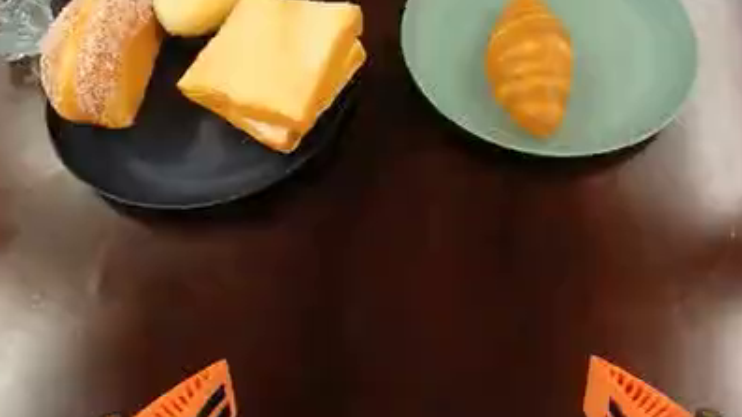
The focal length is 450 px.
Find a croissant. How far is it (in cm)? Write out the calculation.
Pixel: (531, 64)
Edge pixels: (486, 63), (570, 63)
Size in pixels = 570 - 486 = 84 px
Real size ~ 6.5 cm
Depth = focal length * real size / size in pixels = 450 * 6.5 / 84 = 34.8 cm
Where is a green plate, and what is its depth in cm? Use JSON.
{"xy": [645, 40], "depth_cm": 39.3}
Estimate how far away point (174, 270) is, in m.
0.33
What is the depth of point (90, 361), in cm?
30.4
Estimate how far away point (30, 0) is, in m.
0.37
